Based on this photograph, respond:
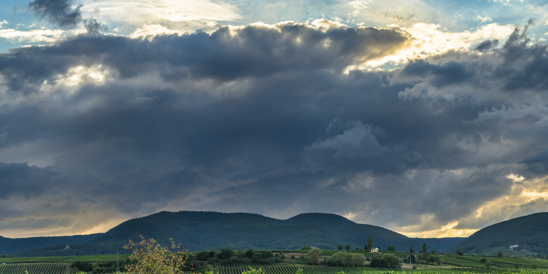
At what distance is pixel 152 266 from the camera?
17.8 meters

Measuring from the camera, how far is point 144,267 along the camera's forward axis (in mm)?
17859

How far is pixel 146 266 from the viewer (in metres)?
17.9

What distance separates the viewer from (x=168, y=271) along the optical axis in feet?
58.5

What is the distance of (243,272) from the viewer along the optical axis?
45809 mm

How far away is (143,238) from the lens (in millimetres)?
18851

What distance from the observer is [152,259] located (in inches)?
706

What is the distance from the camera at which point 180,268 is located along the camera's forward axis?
62.6 ft

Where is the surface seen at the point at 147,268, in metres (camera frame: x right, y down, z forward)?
(-5.04, 5.31, 17.95)

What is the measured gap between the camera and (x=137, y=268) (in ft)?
58.5
